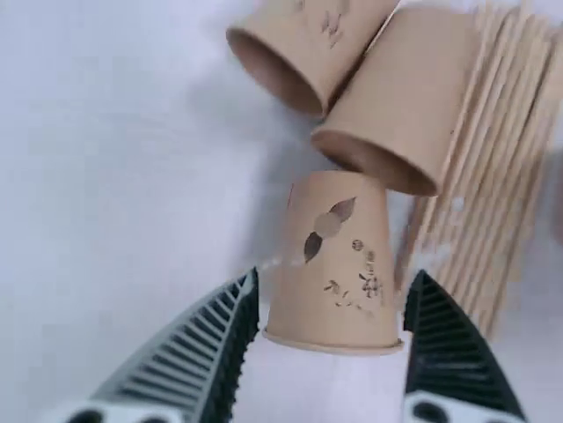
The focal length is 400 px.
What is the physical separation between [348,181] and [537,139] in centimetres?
11.8

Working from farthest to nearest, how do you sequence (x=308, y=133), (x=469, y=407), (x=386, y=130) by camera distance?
(x=308, y=133), (x=386, y=130), (x=469, y=407)

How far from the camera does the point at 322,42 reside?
0.542 ft

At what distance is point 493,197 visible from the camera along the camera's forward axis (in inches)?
8.44

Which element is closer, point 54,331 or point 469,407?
point 469,407

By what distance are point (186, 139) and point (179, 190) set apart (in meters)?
0.030

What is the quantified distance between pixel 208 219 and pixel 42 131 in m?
0.115

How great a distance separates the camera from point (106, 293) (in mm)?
245

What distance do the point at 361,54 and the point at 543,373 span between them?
193 millimetres

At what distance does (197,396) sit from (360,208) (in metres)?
0.107

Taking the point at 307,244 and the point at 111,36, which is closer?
the point at 307,244

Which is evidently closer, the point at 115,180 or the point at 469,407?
the point at 469,407

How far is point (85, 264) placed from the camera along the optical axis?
0.246 metres

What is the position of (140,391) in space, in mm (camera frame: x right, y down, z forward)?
(-28, 38, 84)

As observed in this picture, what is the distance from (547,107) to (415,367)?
0.186m

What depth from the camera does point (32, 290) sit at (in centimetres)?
25.1

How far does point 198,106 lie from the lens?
234mm

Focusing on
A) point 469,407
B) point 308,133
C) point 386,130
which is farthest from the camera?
point 308,133

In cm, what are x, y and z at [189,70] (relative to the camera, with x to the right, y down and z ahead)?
(-4.9, -8.0, 23.3)

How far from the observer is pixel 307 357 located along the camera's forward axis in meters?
0.230

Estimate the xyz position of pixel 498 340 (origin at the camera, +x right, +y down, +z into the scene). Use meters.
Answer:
(0.122, 0.072, 0.217)

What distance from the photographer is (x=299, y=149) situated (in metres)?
0.227

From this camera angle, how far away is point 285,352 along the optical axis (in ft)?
0.760
